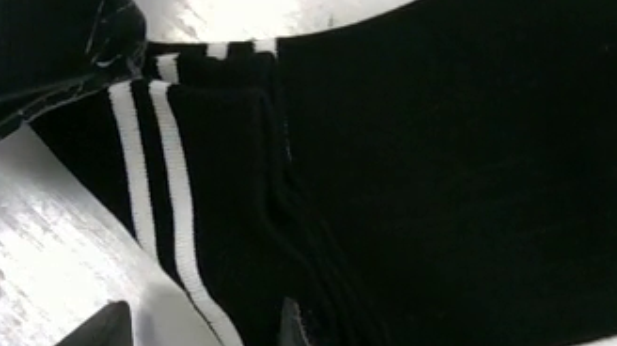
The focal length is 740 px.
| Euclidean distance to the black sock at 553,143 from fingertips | 0.08 m |
